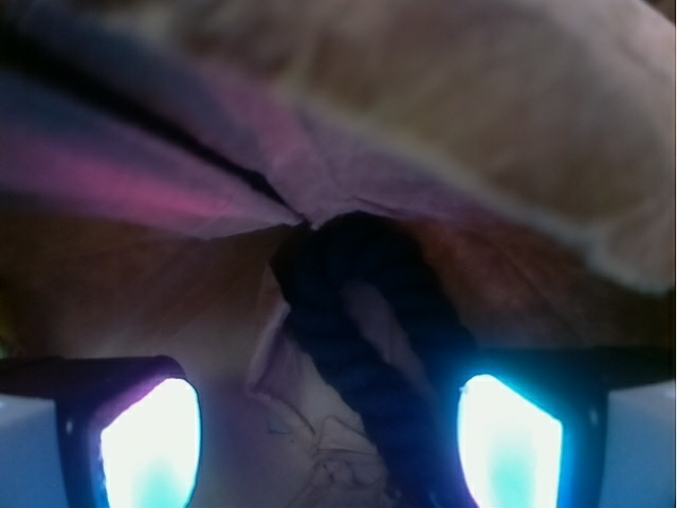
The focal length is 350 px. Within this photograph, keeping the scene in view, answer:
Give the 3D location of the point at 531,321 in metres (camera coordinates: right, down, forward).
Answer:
(0.065, 0.019, 0.106)

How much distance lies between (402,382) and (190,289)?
0.077 meters

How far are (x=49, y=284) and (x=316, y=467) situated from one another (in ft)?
0.333

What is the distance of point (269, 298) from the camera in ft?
0.346

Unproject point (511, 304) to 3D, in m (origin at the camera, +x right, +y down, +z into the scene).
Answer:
(0.060, 0.014, 0.107)

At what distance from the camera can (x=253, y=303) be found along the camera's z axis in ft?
0.397

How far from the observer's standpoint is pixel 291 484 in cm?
10.1

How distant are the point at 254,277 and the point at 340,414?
2.11 inches

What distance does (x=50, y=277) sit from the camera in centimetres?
10.6

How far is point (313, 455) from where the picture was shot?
0.342 ft

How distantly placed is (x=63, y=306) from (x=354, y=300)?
0.094 m

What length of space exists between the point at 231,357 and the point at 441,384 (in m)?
0.067

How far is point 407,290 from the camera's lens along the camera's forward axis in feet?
0.348

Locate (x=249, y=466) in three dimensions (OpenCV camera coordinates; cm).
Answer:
(-2.2, 6.3, 10.3)

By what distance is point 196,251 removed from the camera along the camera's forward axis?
0.406 ft

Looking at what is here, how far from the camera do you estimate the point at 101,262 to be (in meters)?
0.113

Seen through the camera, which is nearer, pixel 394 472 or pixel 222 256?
pixel 394 472

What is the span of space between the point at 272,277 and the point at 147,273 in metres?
0.046

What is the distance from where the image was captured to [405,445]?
9.2 centimetres
